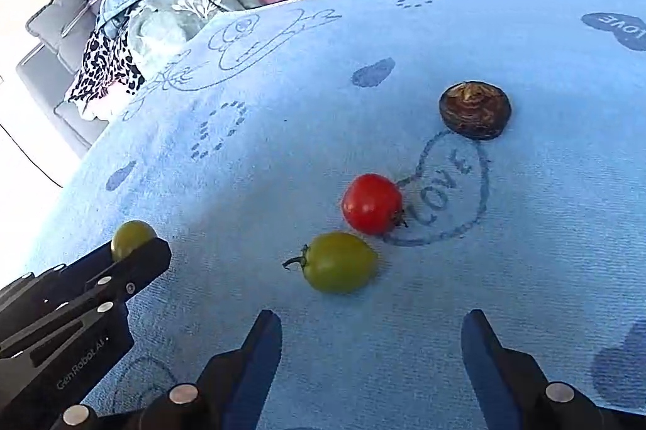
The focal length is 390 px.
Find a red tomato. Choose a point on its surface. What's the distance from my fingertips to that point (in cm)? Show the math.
Where the fingertips would meet: pixel (370, 328), depth ≈ 12.9 cm
Red tomato: pixel (373, 202), depth ≈ 17.8 cm
Forward = object depth − fingertip depth = 17.8 − 12.9 = 4.9 cm
Right of the fingertips ≈ 0.2 cm
Down from the fingertips ≈ -4.5 cm
Total distance = √(forward² + right² + down²) = √(4.9² + 0.2² + (-4.5)²) = 6.7 cm
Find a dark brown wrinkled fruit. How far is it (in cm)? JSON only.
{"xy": [475, 111], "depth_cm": 19.9}
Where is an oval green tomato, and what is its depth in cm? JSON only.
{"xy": [133, 233], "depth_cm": 17.7}
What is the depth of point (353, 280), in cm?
16.5
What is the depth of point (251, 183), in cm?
23.7
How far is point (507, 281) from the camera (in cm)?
15.8
